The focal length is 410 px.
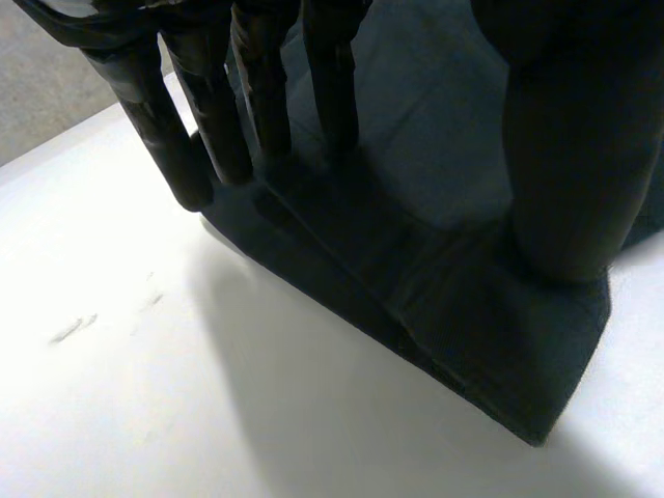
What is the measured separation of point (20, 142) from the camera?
623 millimetres

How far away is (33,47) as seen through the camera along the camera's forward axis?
58.0 centimetres

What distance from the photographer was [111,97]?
25.47 inches

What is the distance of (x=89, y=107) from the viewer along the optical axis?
2.107ft

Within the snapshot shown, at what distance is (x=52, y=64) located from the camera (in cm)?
59.7

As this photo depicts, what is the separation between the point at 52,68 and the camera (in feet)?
1.967

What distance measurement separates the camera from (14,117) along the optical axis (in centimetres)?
60.6
